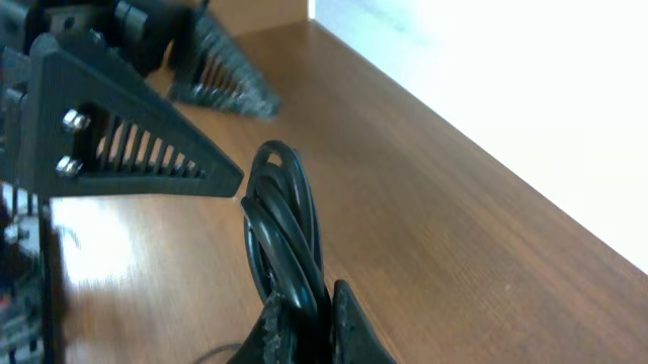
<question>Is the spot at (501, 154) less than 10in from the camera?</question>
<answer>No.</answer>
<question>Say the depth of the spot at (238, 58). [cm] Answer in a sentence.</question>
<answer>The distance between the lens and the spot at (238, 58) is 20.8cm.</answer>
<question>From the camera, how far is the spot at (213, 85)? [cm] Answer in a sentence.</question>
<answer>The camera is separated from the spot at (213, 85) by 21.7cm.</answer>
